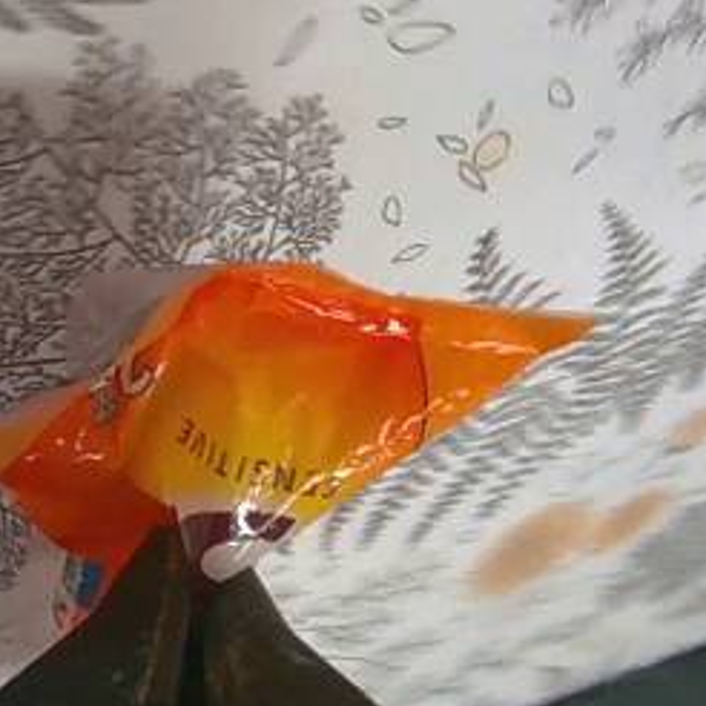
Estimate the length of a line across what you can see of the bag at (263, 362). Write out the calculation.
Real size ≈ 2.9 cm
Edge pixels: (200, 269), (353, 495)
Size in the image = √((353 − 200)² + (495 − 269)²) = 273 px
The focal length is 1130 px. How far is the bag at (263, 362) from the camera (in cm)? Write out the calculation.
Depth = focal length × real size ÷ size in the image = 1130 × 2.9 ÷ 273 = 12.0 cm
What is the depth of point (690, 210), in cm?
22.7
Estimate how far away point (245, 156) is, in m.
0.161
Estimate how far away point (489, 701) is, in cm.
40.1
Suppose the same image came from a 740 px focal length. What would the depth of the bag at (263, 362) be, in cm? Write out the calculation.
Depth = focal length × real size ÷ size in the image = 740 × 2.9 ÷ 273 = 7.9 cm
